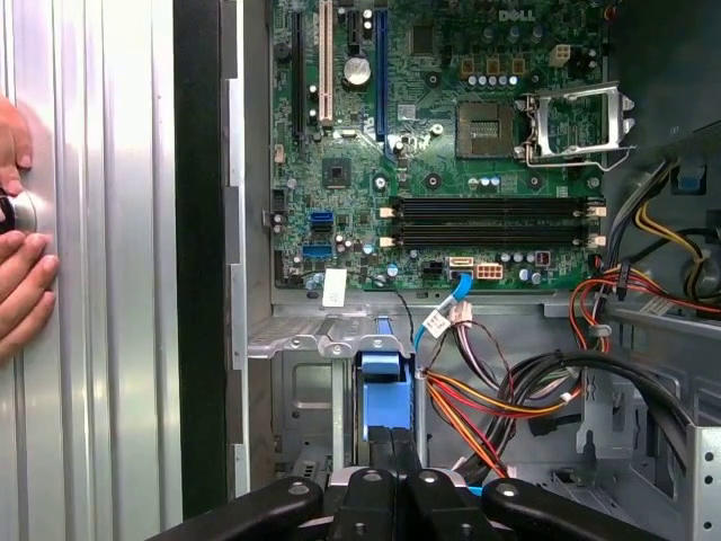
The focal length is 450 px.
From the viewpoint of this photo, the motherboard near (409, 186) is 33 cm away.
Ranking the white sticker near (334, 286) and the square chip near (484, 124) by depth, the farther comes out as the square chip.
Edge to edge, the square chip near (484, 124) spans 4 cm.
